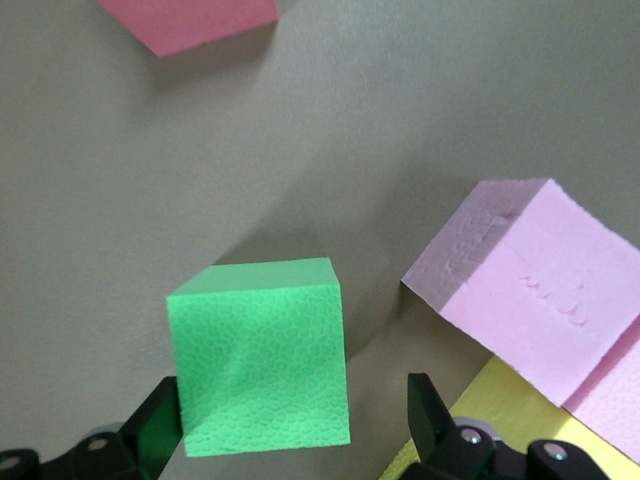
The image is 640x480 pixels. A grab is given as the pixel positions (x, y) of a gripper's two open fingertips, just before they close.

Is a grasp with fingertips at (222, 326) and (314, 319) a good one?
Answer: No

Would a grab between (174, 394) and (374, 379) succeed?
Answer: Yes

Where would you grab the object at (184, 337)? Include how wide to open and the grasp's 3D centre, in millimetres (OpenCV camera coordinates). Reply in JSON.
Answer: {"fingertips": [[162, 334], [373, 332]], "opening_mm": 88, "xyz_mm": [-23, 39, 161]}

